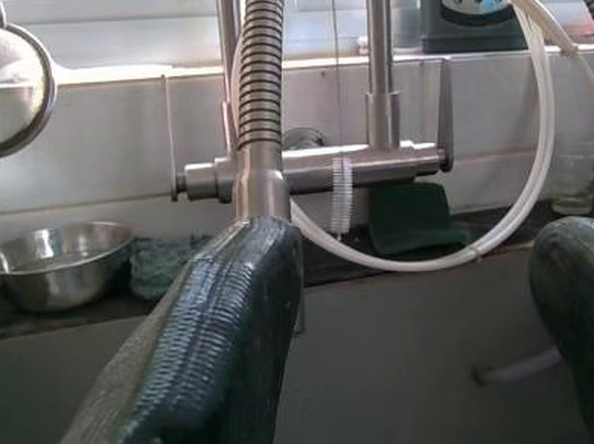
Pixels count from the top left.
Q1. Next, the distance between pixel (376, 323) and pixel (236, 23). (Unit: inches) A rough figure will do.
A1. Around 9 in

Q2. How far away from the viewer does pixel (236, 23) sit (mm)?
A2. Around 375 mm

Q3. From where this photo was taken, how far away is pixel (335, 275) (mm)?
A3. Around 412 mm

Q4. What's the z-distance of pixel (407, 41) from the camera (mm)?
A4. Around 495 mm

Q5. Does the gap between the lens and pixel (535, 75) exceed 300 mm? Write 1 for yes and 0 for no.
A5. 1

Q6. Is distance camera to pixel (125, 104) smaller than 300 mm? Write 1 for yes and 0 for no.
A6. 0

